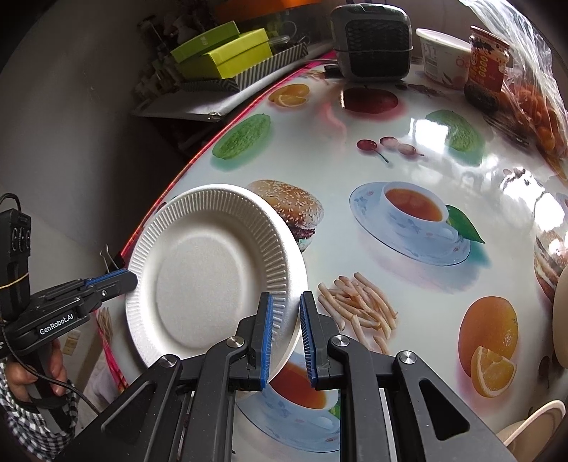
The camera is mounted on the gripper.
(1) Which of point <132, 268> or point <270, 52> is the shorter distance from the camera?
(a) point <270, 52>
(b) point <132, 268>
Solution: (b) point <132, 268>
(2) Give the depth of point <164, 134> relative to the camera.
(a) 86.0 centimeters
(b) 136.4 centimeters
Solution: (a) 86.0 centimeters
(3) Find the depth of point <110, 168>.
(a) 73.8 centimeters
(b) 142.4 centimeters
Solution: (a) 73.8 centimeters
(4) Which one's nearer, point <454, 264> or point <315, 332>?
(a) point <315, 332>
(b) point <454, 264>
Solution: (a) point <315, 332>
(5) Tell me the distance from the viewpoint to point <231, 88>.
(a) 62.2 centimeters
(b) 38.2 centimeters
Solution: (b) 38.2 centimeters
